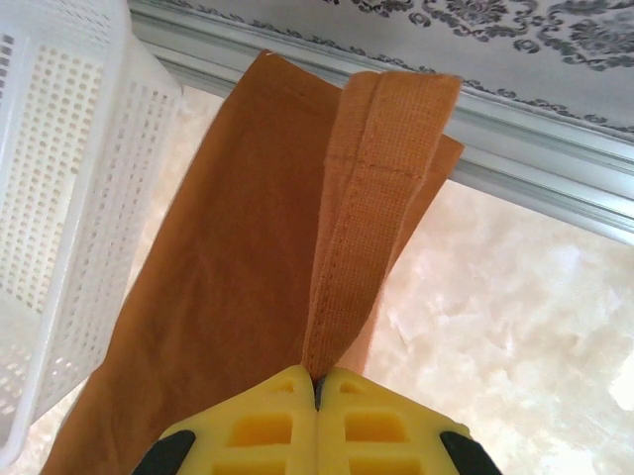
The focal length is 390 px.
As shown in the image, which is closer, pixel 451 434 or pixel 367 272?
pixel 451 434

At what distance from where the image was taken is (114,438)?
1.229ft

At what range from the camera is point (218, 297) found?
32.7 centimetres

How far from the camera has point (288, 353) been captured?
12.15 inches

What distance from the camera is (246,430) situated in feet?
0.220

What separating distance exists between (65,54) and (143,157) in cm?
16.6

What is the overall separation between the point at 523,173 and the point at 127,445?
16.28 inches

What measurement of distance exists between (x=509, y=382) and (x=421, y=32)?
9.10 inches

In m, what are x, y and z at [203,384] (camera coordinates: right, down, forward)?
(-0.099, 0.124, 0.338)

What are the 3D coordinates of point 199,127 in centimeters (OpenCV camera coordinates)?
(-9.9, -9.6, 32.6)

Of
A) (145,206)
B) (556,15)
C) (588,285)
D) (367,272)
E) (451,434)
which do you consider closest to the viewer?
(451,434)

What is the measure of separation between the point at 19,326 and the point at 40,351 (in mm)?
205

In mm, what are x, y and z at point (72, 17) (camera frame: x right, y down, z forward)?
(-182, -168, 288)

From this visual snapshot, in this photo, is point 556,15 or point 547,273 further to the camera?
point 547,273

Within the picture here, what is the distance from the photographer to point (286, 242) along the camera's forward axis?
0.303 meters

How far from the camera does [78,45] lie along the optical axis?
1.132 feet

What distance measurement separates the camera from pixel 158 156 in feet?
1.054

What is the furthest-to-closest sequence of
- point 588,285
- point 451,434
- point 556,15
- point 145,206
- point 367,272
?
point 145,206 > point 588,285 > point 556,15 > point 367,272 > point 451,434

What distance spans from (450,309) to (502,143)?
11.6cm

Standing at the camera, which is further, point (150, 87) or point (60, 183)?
point (60, 183)

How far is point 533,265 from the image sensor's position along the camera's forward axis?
25.0cm

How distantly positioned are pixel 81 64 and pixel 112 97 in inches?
7.36

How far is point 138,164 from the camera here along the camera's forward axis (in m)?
0.291
